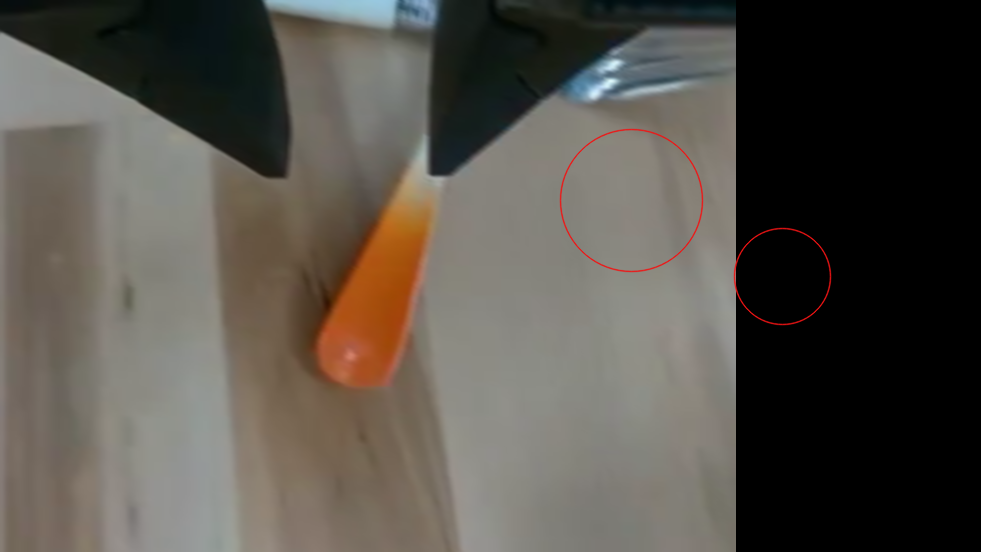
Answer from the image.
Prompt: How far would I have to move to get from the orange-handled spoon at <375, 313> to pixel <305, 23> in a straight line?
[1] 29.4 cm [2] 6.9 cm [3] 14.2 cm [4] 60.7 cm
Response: [2]

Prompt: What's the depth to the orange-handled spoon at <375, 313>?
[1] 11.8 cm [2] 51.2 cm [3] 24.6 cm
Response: [1]

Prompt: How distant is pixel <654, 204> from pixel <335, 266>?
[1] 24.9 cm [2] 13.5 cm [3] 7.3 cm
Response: [3]

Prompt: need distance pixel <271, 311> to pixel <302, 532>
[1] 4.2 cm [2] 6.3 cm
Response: [1]

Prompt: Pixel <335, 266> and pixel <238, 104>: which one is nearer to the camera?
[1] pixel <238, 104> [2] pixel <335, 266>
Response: [1]

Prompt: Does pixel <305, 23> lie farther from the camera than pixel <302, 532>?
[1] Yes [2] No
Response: [1]

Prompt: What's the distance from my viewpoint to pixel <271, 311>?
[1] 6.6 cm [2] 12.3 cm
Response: [2]

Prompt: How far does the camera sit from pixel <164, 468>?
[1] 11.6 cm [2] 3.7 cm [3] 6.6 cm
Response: [1]

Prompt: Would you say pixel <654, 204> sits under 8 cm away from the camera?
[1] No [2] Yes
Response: [1]

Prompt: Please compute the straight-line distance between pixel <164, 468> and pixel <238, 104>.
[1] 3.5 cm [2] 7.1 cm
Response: [2]

